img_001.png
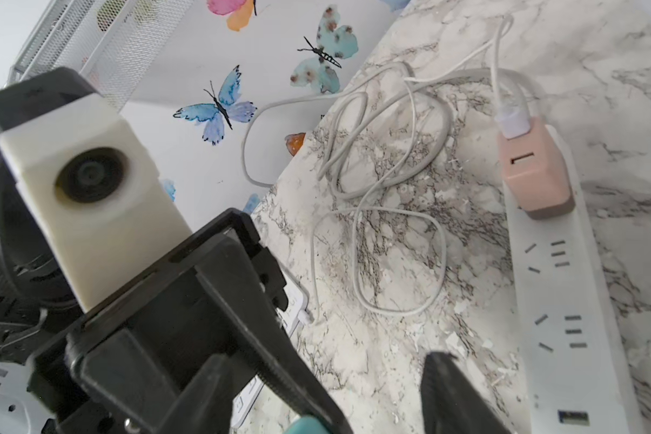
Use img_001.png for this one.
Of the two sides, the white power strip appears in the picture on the right.
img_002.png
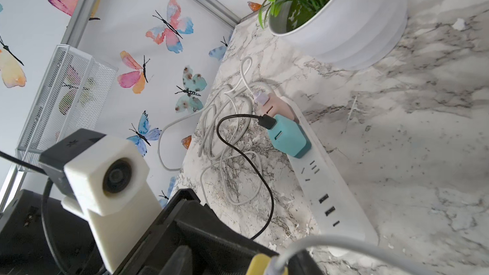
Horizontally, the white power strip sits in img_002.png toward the right.
